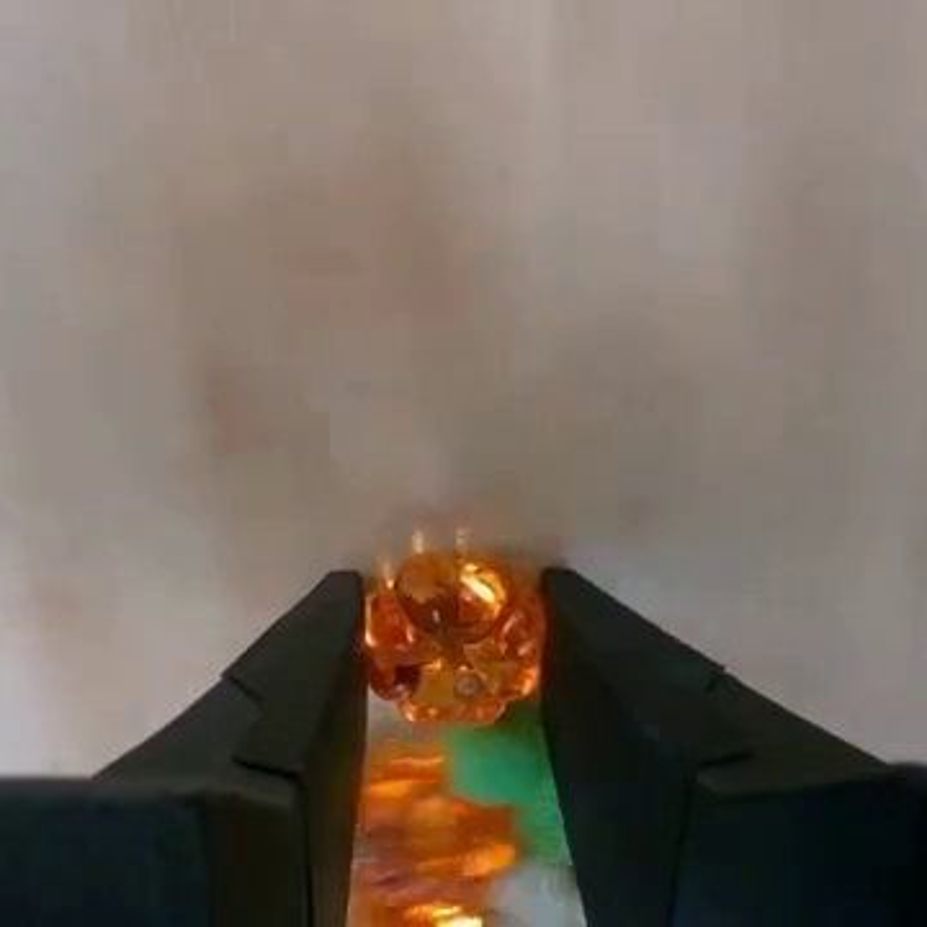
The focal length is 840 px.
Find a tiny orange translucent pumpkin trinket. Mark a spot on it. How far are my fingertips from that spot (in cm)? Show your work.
Where the fingertips would meet: pixel (453, 616), depth ≈ 11.0 cm
Tiny orange translucent pumpkin trinket: pixel (454, 606), depth ≈ 10.5 cm
Forward = object depth - fingertip depth = 10.5 - 11.0 = -0.5 cm
Right of the fingertips ≈ 0.0 cm
Down from the fingertips ≈ -0.2 cm
Straight-line distance = √(forward² + right² + down²) = √((-0.5)² + 0.0² + (-0.2)²) = 0.5 cm
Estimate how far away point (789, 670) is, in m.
0.117
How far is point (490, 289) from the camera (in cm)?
9.9
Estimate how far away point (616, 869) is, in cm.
7.5
